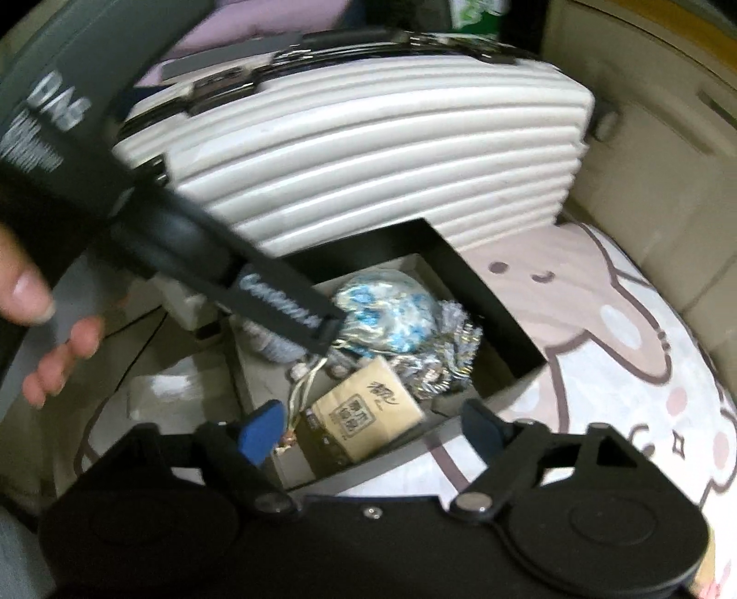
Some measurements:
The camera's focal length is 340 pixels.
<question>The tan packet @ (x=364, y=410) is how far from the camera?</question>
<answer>Depth: 23 centimeters.</answer>
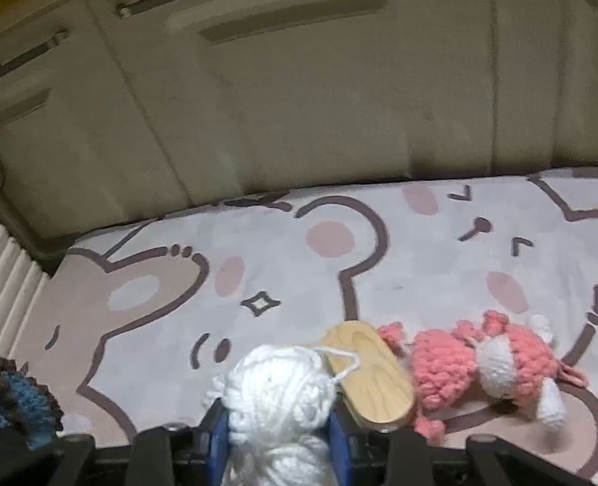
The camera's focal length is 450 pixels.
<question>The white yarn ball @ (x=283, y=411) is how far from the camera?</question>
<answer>Depth: 12 centimeters.</answer>
